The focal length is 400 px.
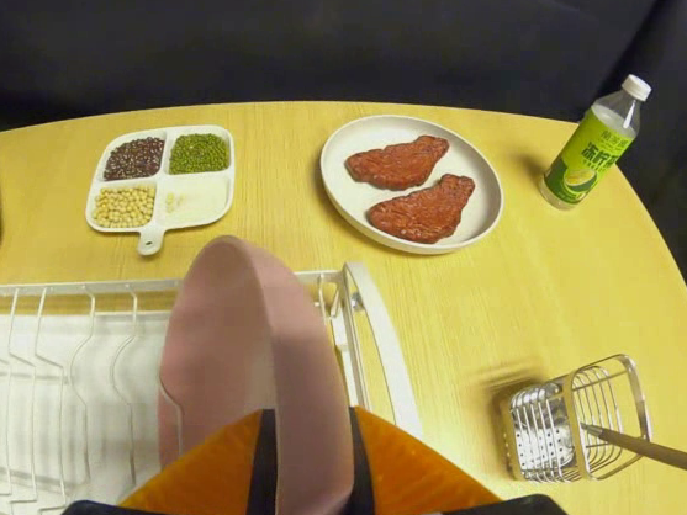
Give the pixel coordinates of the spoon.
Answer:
[643, 447]

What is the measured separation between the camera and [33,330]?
266 millimetres

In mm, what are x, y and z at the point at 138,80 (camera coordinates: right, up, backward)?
(-283, 287, -464)

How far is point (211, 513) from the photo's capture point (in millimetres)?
73

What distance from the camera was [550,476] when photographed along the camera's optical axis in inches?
9.31

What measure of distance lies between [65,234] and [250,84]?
0.355 m

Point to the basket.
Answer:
[581, 417]

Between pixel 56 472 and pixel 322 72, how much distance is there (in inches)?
24.91

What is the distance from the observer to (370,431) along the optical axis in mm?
118

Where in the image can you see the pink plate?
(242, 349)

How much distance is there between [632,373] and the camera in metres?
0.239

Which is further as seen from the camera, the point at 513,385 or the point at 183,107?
the point at 183,107

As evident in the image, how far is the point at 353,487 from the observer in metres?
0.088

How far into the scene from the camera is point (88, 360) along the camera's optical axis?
0.873 ft

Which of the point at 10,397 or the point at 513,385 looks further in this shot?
the point at 513,385

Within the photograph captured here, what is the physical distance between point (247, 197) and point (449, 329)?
0.245m

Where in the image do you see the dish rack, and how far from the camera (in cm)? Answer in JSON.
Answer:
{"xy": [8, 398], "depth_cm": 22.9}

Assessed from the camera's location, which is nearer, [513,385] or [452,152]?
[513,385]

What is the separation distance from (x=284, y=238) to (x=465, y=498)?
12.69 inches

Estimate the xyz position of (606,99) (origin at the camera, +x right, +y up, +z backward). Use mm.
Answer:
(296, 198, -346)

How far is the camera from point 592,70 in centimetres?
61.8
